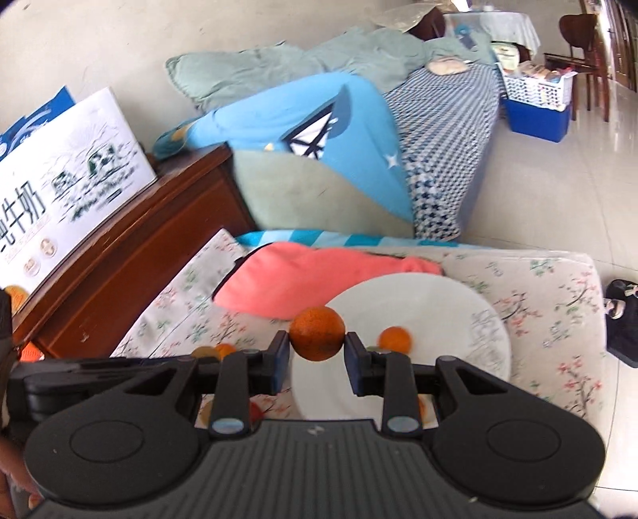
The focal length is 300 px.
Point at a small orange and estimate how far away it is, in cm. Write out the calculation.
Position in the image: (395, 339)
Opposite edges: (378, 335), (413, 342)
Size in pixels = √((413 - 378)² + (342 - 335)²) = 36 px
True size ≈ 3.2 cm
Depth = focal length · true size / size in pixels = 300 · 3.2 / 36 = 26.7 cm
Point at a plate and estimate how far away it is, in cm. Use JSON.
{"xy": [439, 311], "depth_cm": 28.2}
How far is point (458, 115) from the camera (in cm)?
69.0
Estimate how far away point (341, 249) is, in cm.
38.8
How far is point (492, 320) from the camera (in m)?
0.24
